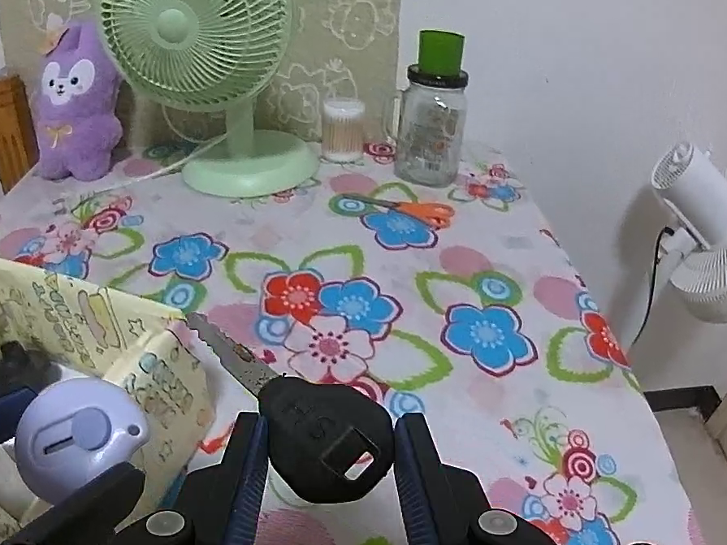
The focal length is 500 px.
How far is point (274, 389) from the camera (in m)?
0.131
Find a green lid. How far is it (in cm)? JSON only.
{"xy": [443, 54], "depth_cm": 49.9}
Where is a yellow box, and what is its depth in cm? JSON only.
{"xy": [75, 305], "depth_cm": 28.8}
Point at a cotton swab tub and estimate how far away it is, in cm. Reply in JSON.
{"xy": [342, 131], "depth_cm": 62.1}
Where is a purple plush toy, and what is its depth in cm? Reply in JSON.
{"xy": [75, 101], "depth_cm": 55.3}
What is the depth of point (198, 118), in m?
0.678
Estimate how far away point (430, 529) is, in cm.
7.9
